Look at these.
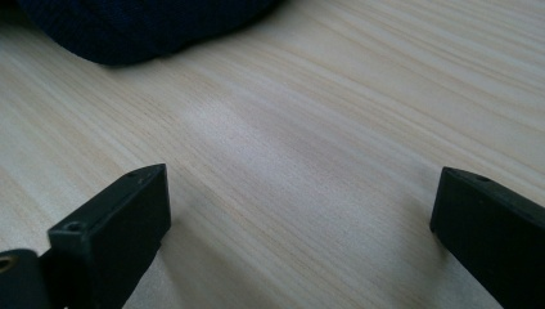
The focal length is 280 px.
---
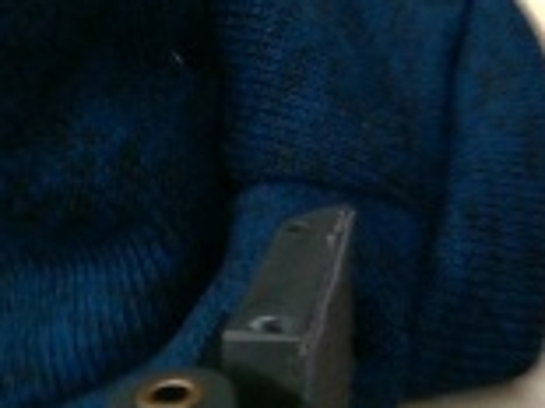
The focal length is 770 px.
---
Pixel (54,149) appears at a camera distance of 0.126 m.
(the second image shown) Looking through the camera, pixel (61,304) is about 0.105 m away.
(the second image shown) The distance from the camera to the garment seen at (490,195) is 0.116 m.
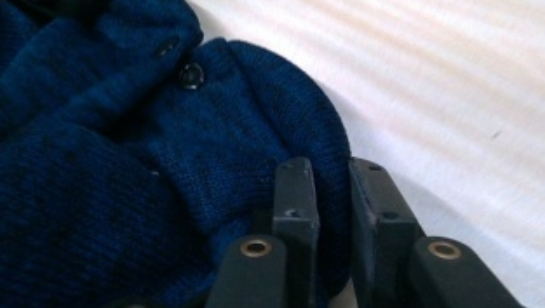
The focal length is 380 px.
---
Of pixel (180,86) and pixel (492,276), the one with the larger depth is pixel (180,86).
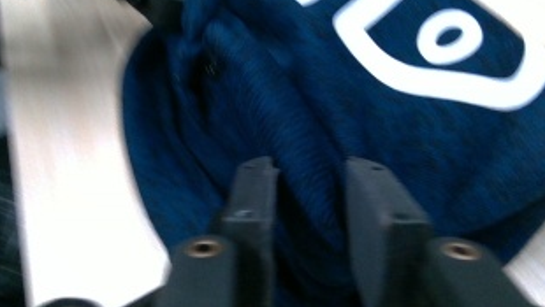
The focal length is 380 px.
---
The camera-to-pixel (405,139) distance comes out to 0.125 m.
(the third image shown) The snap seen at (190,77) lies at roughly 0.124 m from the camera.
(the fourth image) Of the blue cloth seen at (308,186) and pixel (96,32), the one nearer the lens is the blue cloth seen at (308,186).
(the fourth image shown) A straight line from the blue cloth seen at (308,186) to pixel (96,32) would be 0.259 m long.
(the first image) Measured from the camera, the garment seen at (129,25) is 0.115 m away.
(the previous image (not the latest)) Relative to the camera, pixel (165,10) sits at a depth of 0.138 m.
